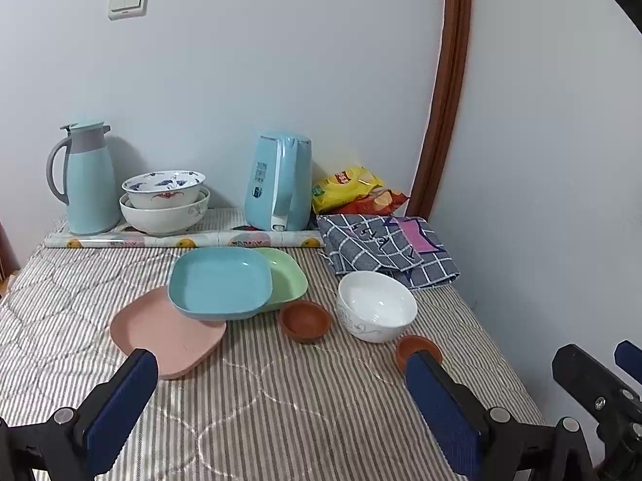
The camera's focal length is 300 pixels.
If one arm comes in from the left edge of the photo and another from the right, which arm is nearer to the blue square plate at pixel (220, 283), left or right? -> left
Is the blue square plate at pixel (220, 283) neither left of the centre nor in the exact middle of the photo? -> no
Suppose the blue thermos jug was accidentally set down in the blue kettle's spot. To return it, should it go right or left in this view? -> left
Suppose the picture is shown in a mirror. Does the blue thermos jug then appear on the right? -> yes
